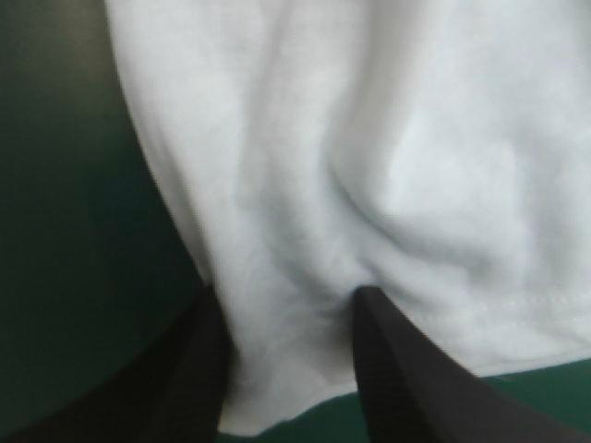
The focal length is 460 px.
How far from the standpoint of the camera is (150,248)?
0.104 metres

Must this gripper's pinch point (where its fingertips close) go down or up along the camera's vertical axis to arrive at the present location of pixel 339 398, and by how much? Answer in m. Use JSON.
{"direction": "down", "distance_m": 0.025}

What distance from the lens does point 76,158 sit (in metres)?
0.094

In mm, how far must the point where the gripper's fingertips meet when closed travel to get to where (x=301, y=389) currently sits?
21

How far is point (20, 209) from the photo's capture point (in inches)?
3.90

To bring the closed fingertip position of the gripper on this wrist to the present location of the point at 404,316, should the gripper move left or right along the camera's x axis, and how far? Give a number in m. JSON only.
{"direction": "right", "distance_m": 0.023}

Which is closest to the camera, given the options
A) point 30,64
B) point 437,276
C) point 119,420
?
point 119,420

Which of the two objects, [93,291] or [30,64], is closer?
[30,64]

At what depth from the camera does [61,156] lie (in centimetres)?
9.3

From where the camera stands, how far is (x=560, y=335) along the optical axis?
0.392 feet

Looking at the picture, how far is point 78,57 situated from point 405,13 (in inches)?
2.34

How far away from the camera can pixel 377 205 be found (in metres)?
0.096

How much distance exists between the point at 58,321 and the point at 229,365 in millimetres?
44

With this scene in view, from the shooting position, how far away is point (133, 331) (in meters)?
0.117

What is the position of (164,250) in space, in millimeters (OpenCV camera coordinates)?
(-29, 12, 105)

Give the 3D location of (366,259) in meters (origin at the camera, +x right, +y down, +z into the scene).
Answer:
(0.018, 0.014, 0.108)

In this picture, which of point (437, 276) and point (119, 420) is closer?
point (119, 420)

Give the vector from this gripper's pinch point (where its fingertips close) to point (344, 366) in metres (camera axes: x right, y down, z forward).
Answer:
(0.013, 0.014, 0.004)

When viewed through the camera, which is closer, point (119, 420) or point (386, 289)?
point (119, 420)

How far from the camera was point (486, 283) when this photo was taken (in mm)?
113

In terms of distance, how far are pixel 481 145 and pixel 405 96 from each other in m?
0.023

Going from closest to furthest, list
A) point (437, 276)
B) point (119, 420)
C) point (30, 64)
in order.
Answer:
point (119, 420), point (30, 64), point (437, 276)

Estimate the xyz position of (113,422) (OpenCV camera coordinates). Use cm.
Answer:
(-2.4, 3.0, 6.2)

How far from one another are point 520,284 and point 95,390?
9.7 cm

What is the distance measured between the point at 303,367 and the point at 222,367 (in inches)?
1.02

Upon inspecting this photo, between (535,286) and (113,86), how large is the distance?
0.107 metres

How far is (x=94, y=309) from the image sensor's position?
0.113m
